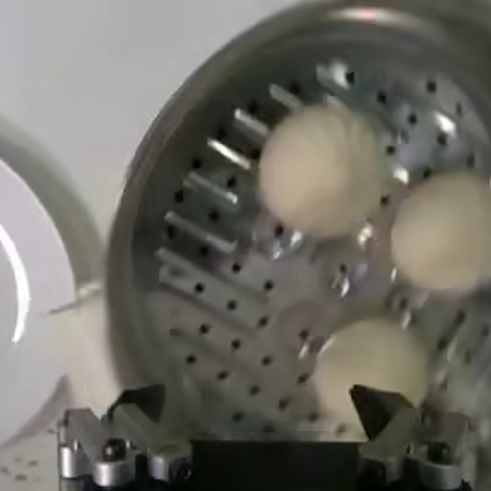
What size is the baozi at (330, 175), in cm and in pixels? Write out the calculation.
True span ≈ 7.6 cm
Opposite edges: (269, 135), (378, 207)
Apparent span = sqrt((378 - 269)^2 + (207 - 135)^2) = 131 px
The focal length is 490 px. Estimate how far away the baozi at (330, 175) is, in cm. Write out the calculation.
Distance = focal length * true span / apparent span = 490 * 7.6 / 131 = 28.4 cm
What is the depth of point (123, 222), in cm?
24.2
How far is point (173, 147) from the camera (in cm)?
30.1
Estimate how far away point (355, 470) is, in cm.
15.1
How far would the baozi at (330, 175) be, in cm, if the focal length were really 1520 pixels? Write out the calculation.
Distance = focal length * true span / apparent span = 1520 * 7.6 / 131 = 88.2 cm
